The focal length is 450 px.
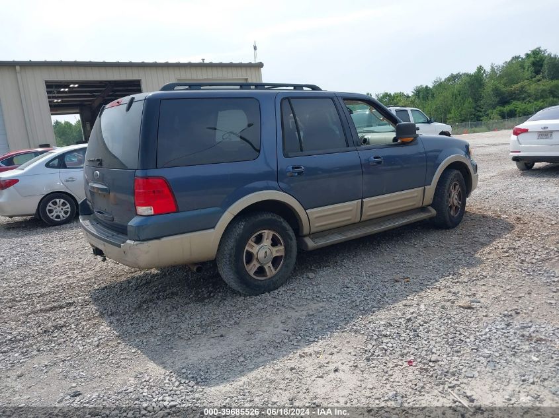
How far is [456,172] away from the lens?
623 cm

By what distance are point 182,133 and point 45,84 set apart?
16.2m

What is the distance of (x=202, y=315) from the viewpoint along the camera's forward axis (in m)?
4.14

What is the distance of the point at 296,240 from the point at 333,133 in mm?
1297

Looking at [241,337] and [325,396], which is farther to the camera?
[241,337]

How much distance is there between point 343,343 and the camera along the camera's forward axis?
345cm

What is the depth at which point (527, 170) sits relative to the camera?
36.6 feet

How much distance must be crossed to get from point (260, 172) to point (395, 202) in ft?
6.60

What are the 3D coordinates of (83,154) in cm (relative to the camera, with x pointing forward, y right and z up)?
(897, -394, 109)

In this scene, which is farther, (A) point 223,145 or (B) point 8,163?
(B) point 8,163

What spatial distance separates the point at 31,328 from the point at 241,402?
237 centimetres

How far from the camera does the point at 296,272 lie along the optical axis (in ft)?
16.5

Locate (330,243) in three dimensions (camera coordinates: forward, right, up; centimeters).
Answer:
(483, 55, -37)

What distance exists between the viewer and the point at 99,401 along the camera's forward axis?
115 inches

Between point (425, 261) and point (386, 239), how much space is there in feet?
3.18

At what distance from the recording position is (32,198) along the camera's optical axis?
8.33 meters

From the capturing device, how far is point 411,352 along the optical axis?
324cm

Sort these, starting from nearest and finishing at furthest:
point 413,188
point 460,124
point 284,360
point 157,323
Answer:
point 284,360 → point 157,323 → point 413,188 → point 460,124

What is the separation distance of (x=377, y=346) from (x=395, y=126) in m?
3.05

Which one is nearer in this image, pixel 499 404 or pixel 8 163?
pixel 499 404

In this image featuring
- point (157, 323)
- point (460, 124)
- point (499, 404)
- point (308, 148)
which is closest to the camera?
point (499, 404)

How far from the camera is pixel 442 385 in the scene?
286 centimetres

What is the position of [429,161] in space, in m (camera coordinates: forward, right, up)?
(5.86, 1.98, 0.63)
